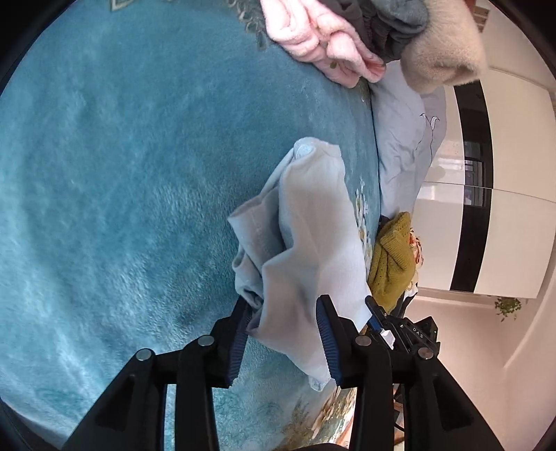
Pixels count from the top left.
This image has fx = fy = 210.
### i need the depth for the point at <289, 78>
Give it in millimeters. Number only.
161

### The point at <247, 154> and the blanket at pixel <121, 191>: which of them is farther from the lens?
point at <247, 154>

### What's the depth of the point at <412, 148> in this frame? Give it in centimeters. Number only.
49.8

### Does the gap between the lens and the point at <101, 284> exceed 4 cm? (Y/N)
Y

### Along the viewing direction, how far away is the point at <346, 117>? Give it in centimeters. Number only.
29.8

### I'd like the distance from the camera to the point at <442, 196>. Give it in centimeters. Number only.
134.6

